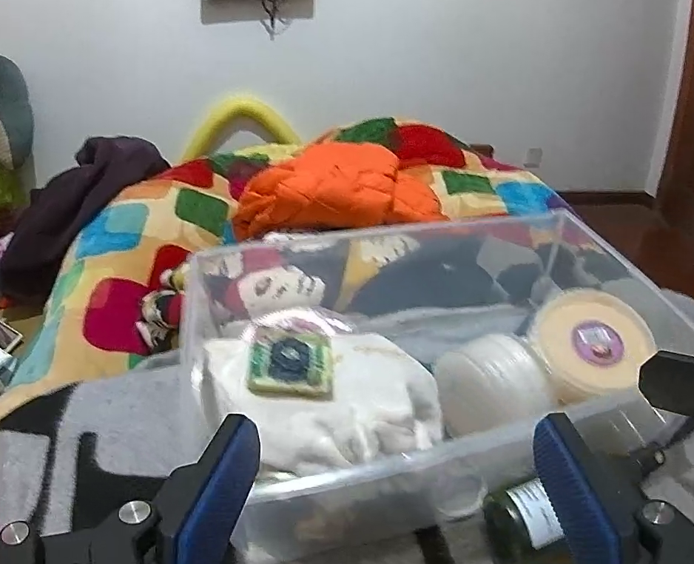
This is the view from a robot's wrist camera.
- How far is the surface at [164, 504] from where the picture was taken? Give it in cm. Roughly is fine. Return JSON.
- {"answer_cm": 8}
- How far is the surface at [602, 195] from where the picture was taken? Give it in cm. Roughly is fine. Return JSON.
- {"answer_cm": 218}
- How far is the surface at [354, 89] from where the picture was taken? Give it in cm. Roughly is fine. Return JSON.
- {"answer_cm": 168}
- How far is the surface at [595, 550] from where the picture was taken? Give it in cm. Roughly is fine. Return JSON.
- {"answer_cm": 6}
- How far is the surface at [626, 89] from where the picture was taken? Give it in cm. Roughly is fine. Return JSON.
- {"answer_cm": 185}
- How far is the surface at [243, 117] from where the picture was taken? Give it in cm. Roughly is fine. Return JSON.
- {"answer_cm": 165}
